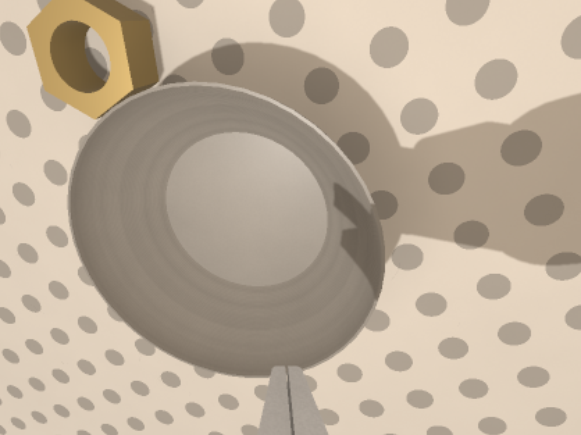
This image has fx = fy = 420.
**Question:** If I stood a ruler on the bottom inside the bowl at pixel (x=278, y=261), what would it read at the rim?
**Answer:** around 3.5 cm

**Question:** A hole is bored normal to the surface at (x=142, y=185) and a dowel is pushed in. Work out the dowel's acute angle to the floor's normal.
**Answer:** around 49 degrees

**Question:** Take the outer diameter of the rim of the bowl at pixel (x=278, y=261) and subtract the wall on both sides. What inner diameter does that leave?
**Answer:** around 11.9 cm

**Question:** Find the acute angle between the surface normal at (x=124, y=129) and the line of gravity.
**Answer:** around 61 degrees

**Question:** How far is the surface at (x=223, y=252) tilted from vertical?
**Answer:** around 90 degrees

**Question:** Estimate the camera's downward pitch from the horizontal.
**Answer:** around 62 degrees

